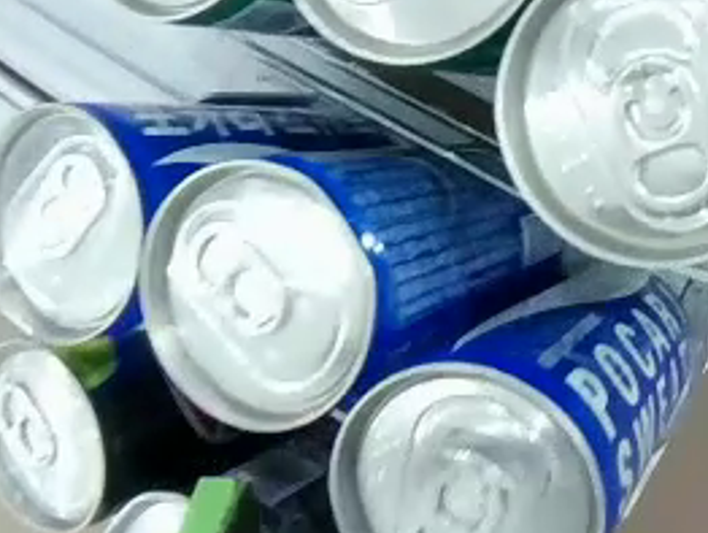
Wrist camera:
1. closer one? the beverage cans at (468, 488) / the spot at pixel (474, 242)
Between the beverage cans at (468, 488) and the spot at pixel (474, 242), the one more in the foreground is the beverage cans at (468, 488).
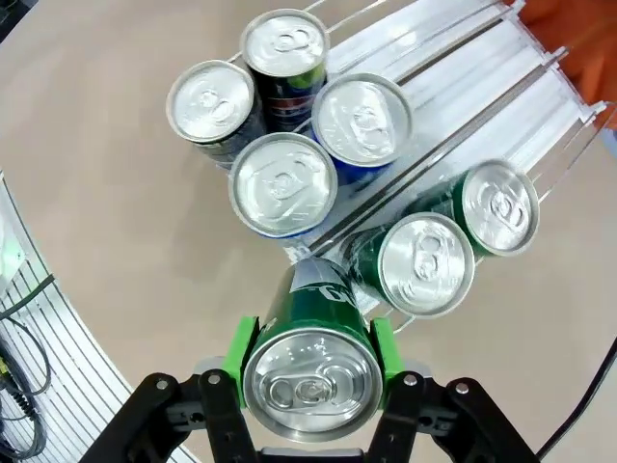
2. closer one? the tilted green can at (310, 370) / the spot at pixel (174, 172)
Between the tilted green can at (310, 370) and the spot at pixel (174, 172), the one more in the foreground is the tilted green can at (310, 370).
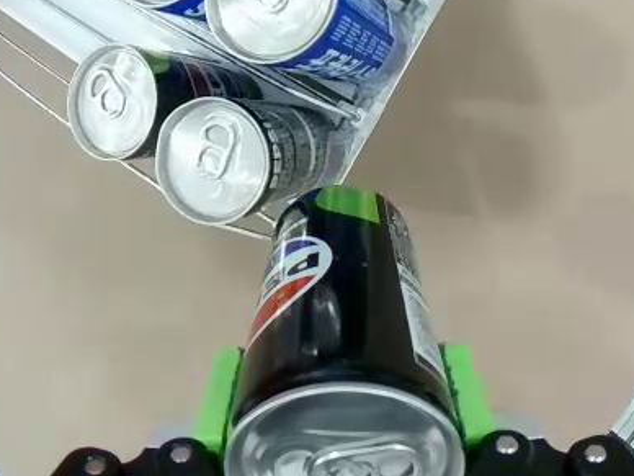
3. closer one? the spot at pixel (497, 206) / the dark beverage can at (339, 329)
Between the spot at pixel (497, 206) and the dark beverage can at (339, 329), the one more in the foreground is the dark beverage can at (339, 329).
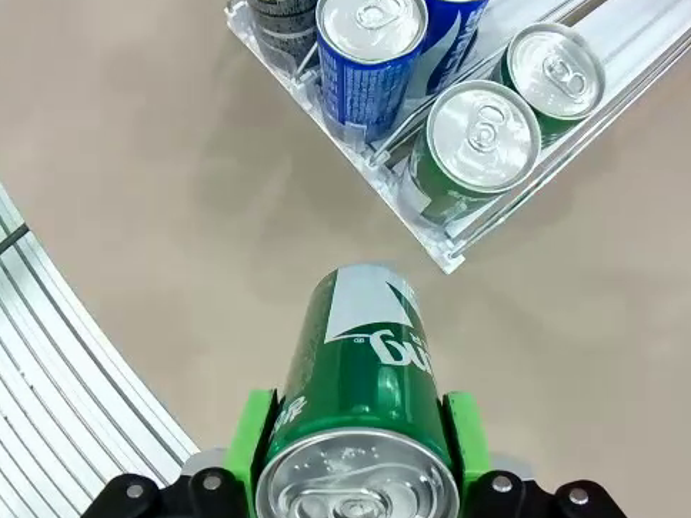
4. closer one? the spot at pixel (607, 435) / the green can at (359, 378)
Between the spot at pixel (607, 435) and the green can at (359, 378), the one more in the foreground is the green can at (359, 378).
